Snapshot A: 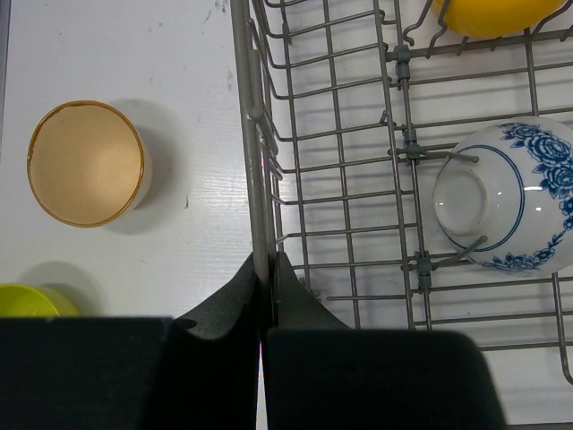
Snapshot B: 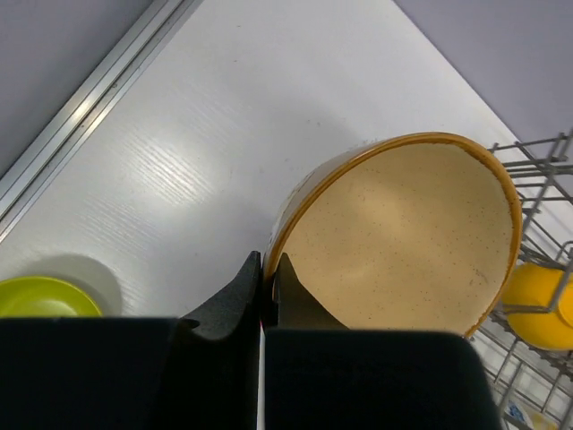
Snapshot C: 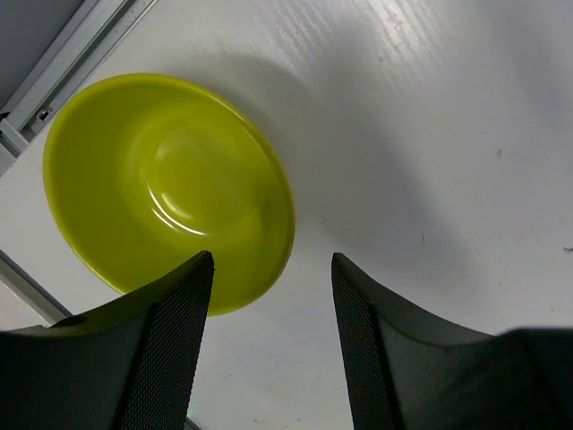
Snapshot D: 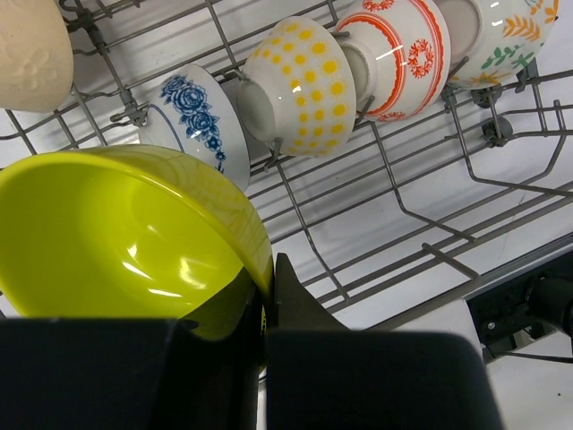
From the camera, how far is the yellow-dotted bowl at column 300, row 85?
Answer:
258 mm
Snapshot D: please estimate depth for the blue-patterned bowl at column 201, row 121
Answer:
256 mm
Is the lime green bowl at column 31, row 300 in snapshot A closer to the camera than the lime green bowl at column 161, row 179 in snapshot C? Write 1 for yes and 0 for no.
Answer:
0
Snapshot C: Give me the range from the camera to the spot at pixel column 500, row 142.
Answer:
164 mm
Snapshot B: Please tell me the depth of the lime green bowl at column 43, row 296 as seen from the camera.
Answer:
315 mm
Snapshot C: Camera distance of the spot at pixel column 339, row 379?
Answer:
249 mm
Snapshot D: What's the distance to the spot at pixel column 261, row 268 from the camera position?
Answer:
110 mm
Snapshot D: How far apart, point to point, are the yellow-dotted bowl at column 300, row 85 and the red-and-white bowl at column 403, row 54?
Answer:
82 mm
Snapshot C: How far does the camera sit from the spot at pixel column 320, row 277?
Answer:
213 mm
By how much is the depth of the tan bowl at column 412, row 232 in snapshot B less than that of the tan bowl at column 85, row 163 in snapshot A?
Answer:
184 mm
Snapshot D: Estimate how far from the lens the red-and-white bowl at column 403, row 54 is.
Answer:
262 mm
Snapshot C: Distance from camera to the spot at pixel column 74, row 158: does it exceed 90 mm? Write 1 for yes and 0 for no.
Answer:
1
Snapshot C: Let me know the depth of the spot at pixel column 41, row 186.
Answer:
218 mm
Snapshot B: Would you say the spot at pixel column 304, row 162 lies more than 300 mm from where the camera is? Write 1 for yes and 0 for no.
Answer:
1
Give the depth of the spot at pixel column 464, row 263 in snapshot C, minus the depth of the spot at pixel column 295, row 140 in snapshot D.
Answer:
-90 mm
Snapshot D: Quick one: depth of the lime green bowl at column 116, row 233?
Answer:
166 mm
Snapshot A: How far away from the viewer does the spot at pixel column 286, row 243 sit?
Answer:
344 mm
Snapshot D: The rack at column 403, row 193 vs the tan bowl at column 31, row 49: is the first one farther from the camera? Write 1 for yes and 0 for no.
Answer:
1
